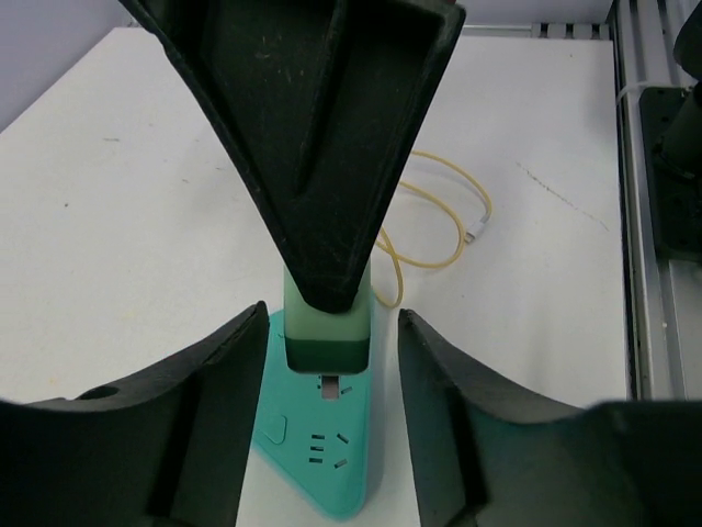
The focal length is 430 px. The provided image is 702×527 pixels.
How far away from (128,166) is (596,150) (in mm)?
471

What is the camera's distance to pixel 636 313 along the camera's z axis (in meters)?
0.299

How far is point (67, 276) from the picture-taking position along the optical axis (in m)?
0.386

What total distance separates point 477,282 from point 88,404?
0.297m

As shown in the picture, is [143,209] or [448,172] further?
[143,209]

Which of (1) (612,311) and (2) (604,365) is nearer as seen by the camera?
(2) (604,365)

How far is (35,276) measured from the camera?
1.283 feet

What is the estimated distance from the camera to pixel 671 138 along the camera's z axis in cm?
34.0

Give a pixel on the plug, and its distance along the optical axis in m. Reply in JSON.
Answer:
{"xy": [327, 324], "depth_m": 0.123}

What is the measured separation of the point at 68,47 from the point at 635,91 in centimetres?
72.5

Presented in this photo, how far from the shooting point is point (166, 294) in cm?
36.0

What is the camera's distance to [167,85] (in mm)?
547

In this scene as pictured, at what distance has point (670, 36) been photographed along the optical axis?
0.464 metres

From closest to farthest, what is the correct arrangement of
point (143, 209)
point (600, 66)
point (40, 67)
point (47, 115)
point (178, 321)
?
point (178, 321), point (143, 209), point (600, 66), point (47, 115), point (40, 67)

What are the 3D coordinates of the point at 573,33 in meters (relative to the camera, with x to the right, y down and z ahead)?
(0.279, -0.290, 0.529)

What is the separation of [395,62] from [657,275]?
31.0 centimetres

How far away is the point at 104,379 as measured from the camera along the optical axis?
1.059ft

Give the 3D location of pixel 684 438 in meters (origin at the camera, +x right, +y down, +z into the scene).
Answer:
(0.025, 0.013, 0.032)

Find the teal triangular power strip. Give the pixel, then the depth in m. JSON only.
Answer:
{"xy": [329, 450], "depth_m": 0.242}
